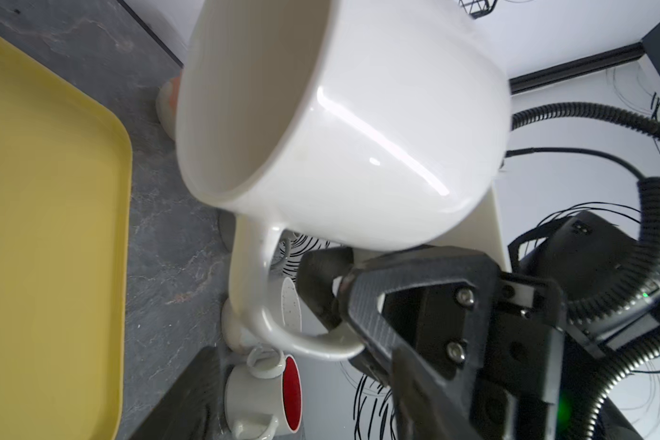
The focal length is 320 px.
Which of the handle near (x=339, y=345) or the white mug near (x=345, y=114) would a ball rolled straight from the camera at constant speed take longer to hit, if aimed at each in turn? the handle
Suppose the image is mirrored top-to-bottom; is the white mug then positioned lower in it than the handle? yes
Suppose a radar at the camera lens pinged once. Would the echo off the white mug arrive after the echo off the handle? no
